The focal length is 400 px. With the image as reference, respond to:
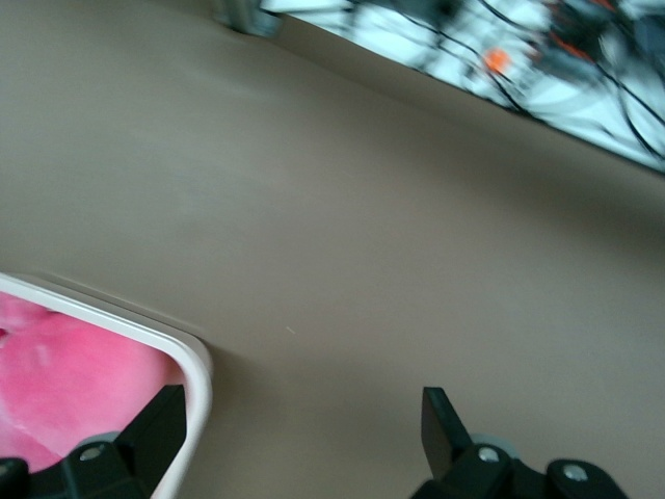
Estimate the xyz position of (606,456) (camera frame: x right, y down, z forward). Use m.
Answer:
(0.374, 0.284, 0.549)

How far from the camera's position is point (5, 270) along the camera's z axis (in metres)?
0.503

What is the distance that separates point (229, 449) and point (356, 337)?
0.217 meters

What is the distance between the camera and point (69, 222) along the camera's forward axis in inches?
20.18

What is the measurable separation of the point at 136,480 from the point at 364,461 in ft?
1.595

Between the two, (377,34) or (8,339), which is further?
(377,34)

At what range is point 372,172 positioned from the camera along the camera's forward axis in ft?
1.800

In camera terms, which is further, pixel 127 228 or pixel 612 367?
pixel 612 367

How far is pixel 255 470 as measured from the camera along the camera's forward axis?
51.3 cm

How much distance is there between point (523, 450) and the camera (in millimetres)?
541

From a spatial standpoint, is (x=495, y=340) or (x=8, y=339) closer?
(x=8, y=339)

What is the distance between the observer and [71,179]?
51.6 cm

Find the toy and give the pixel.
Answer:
(62, 375)

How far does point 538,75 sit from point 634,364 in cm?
42.3

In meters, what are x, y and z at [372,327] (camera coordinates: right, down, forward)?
(0.050, 0.102, 0.536)

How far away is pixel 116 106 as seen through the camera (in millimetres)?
526

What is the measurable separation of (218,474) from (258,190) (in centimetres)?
36.9

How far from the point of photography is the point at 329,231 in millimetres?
539
